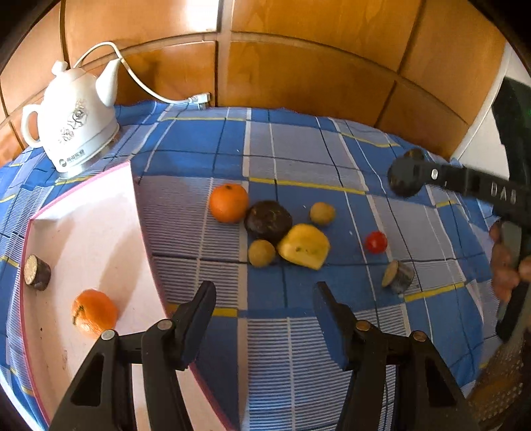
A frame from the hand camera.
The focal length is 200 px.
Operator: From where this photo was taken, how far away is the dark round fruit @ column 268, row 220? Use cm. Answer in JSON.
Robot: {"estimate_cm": 18.9}
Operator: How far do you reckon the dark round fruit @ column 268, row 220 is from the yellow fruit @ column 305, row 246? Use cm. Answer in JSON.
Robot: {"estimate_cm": 4.1}
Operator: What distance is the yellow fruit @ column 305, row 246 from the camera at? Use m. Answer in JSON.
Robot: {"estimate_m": 0.178}
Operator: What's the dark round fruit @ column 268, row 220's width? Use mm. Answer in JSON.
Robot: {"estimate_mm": 42}
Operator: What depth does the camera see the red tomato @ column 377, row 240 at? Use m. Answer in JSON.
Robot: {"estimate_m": 0.203}
